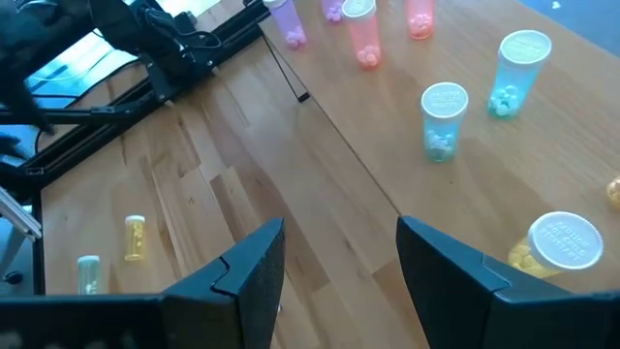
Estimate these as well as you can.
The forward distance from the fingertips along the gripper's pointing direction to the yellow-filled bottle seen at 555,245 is 2.4 cm.
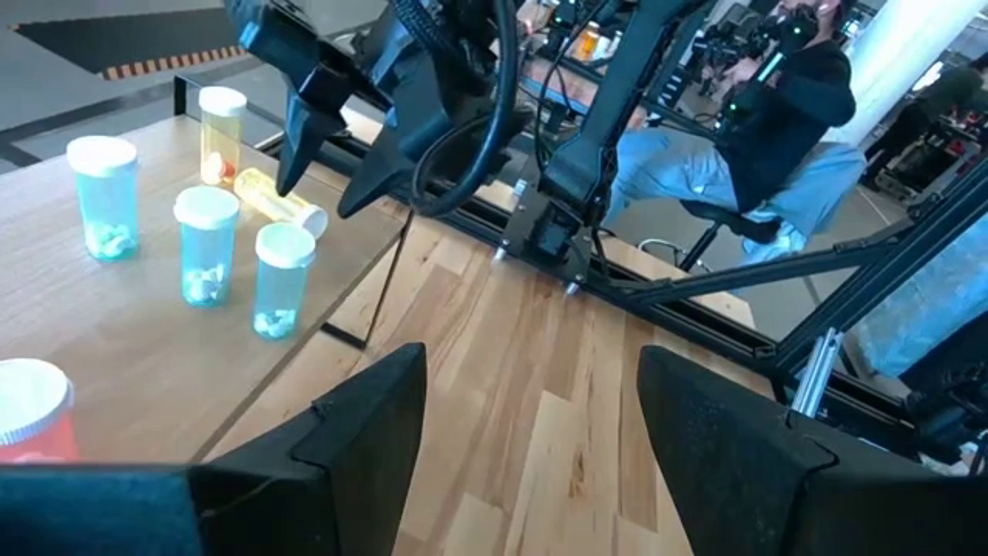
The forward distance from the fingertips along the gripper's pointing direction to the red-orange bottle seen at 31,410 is 2.9 cm.
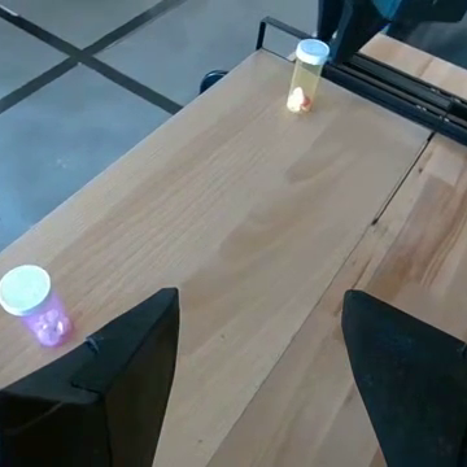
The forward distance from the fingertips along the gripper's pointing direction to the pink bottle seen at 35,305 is 8.9 cm.
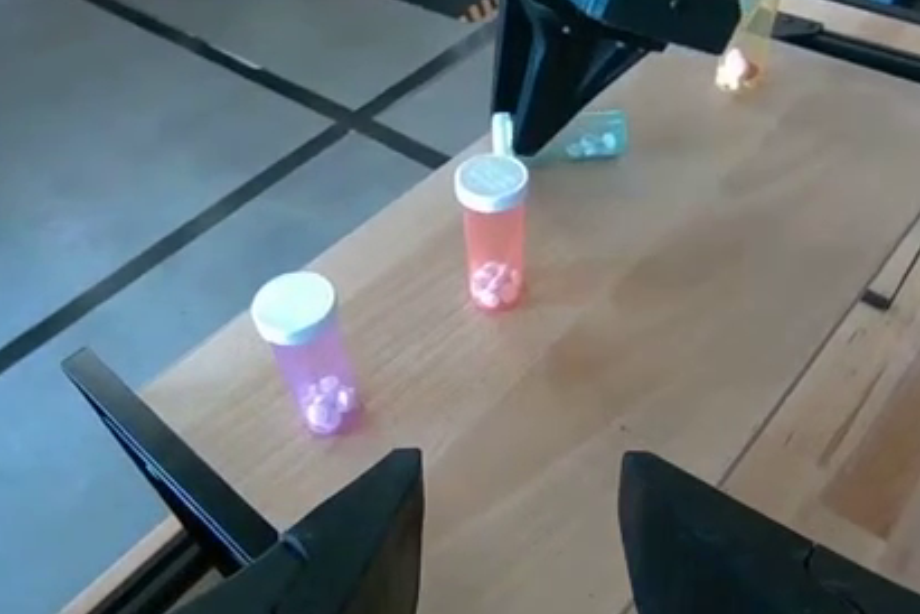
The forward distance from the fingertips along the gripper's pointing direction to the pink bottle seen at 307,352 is 12.0 cm.
